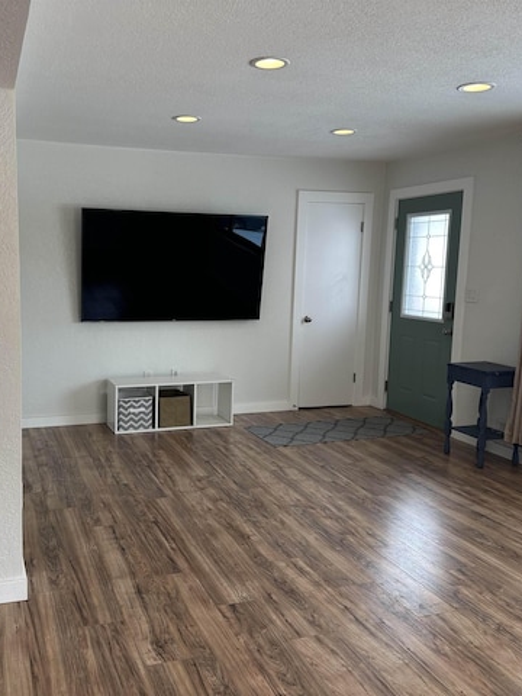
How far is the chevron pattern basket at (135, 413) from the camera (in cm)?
538.7
